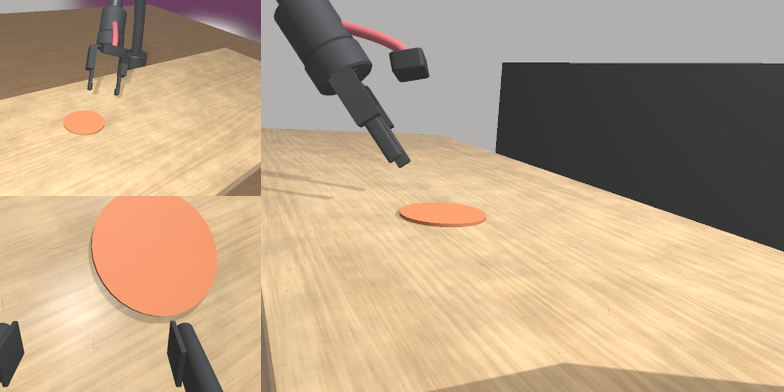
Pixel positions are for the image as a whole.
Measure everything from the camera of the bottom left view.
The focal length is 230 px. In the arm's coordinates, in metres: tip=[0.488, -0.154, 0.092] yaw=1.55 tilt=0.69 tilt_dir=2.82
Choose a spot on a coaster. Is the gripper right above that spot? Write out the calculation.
Coaster: pixel (154, 252)
Spot straight below the gripper: (83, 331)
Gap right in the picture ≈ 0.050 m
Gap up in the picture ≈ 0.056 m
Picture right, in the arm's axes = (cos(yaw), sin(yaw)) = (cos(1.55), sin(1.55)) = (0.021, 1.000)
Picture up, in the arm's axes = (-sin(yaw), cos(yaw)) = (-1.000, 0.021)
Move = gap right * picture right + gap up * picture up = 0.050 * (0.021, 1.000) + 0.056 * (-1.000, 0.021) = (-0.055, 0.051) m
Goal = tip + move = (0.488, -0.154) + (-0.055, 0.051) = (0.433, -0.103) m
Length of the move = sqrt((-0.055)^2 + 0.051^2) = 0.075 m
Lined up (within 0.02 m)? 0.075 >= 0.02, so no
